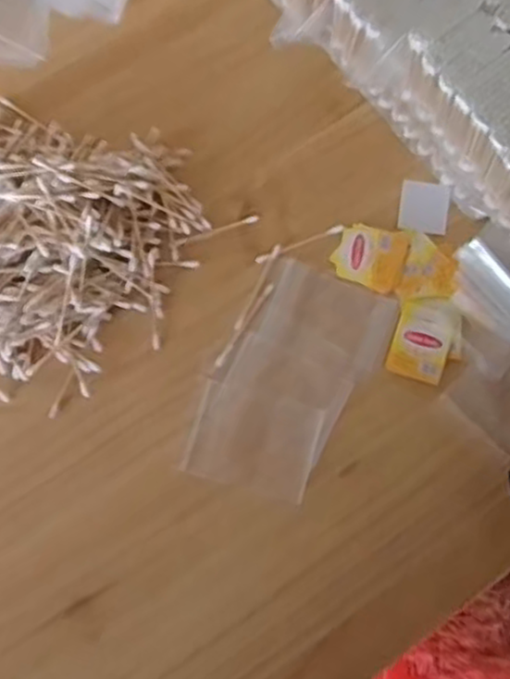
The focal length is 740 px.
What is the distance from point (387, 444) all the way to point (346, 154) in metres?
0.23

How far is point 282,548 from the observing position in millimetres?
552

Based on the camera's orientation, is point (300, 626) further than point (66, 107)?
No

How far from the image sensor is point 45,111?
0.61 m

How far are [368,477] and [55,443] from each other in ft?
0.75

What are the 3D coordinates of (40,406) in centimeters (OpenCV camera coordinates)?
(-15.1, 4.5, 58.2)

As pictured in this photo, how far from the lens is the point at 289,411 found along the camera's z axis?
565mm

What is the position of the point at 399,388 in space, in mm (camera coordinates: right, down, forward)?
(111, 36, 556)

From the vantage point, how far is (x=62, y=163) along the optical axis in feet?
1.86

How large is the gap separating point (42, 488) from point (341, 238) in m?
0.28

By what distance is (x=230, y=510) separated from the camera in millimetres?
561

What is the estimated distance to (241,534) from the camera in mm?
558

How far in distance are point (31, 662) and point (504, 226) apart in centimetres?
43.6

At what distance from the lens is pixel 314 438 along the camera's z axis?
556 mm

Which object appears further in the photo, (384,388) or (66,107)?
(66,107)

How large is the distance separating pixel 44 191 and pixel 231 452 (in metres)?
0.24

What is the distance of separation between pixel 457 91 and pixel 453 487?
28.7cm

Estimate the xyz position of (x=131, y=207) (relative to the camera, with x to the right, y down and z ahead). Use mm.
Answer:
(-91, -103, 584)

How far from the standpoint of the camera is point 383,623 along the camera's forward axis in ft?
1.76

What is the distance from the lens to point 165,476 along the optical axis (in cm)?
56.7
